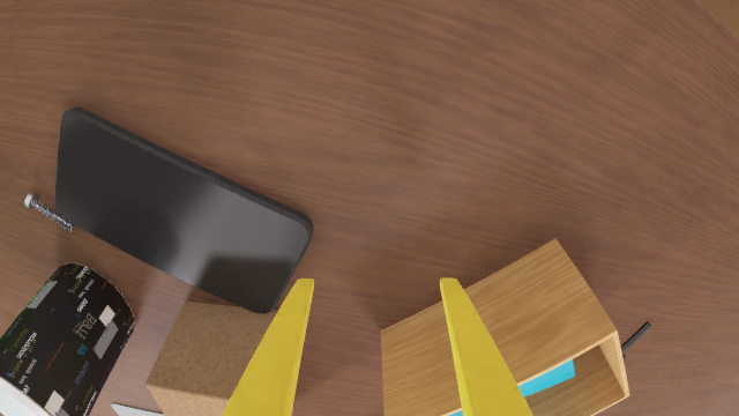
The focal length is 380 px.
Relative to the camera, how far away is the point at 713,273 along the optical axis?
0.733 feet

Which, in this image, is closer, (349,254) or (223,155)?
(223,155)

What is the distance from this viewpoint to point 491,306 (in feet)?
0.638

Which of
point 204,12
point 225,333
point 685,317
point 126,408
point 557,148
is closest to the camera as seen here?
point 204,12

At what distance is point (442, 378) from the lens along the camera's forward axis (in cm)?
17.7

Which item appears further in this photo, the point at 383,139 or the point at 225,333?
the point at 225,333

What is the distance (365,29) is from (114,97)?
130 millimetres

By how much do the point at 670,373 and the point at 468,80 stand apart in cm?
38.9

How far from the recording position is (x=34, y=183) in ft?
0.588

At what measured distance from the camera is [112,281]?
0.216 meters

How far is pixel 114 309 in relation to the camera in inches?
8.08

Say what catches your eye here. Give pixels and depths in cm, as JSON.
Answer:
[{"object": "box", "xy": [206, 357], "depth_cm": 18.4}, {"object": "bolt", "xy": [50, 212], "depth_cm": 18.2}, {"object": "can", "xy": [64, 344], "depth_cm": 15.8}, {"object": "phone", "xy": [177, 213], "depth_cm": 18.1}, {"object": "bin", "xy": [527, 333], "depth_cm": 16.7}, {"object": "hex key", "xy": [634, 338], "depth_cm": 24.7}]

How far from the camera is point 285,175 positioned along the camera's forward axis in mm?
181

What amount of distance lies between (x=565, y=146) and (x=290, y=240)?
148mm

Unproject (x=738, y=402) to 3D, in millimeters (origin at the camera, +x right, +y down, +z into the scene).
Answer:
(678, 357, 395)

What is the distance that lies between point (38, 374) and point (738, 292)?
1.788ft

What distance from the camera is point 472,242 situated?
201 millimetres

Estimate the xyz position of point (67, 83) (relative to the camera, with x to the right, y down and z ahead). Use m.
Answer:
(-0.162, -0.067, 0.152)
